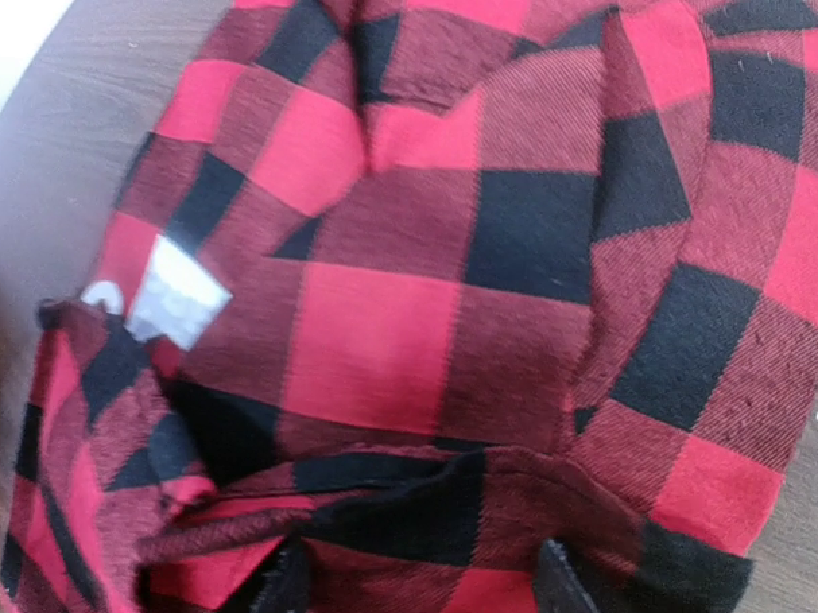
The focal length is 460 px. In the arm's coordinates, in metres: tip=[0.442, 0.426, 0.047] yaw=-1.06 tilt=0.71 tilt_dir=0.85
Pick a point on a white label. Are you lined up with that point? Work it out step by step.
White label: at (179, 299)
Spot straight below the gripper: (422, 564)
Error right in the picture ≈ -0.089 m
Error up in the picture ≈ 0.074 m
Picture right, in the arm's axes = (cos(yaw), sin(yaw)) = (cos(-1.06), sin(-1.06)) = (0.489, -0.872)
Picture up, in the arm's axes = (-sin(yaw), cos(yaw)) = (0.872, 0.489)
Move = error right × picture right + error up × picture up = -0.089 × (0.489, -0.872) + 0.074 × (0.872, 0.489) = (0.021, 0.114) m
Goal = tip + move = (0.442, 0.426) + (0.021, 0.114) = (0.463, 0.540) m
Distance to move = √(0.021² + 0.114²) = 0.116 m
Lined up (within 0.02 m)? 0.116 ≥ 0.02, so no
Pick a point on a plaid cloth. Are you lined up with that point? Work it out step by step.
Plaid cloth: at (520, 239)
Spot straight below the gripper: (422, 564)
Error right in the picture ≈ 0.025 m
Error up in the picture ≈ 0.077 m
Picture right, in the arm's axes = (cos(yaw), sin(yaw)) = (cos(-1.06), sin(-1.06)) = (0.489, -0.872)
Picture up, in the arm's axes = (-sin(yaw), cos(yaw)) = (0.872, 0.489)
Move = error right × picture right + error up × picture up = 0.025 × (0.489, -0.872) + 0.077 × (0.872, 0.489) = (0.079, 0.016) m
Goal = tip + move = (0.442, 0.426) + (0.079, 0.016) = (0.521, 0.442) m
Distance to move = √(0.079² + 0.016²) = 0.081 m
Lined up (within 0.02 m)? 0.081 ≥ 0.02, so no
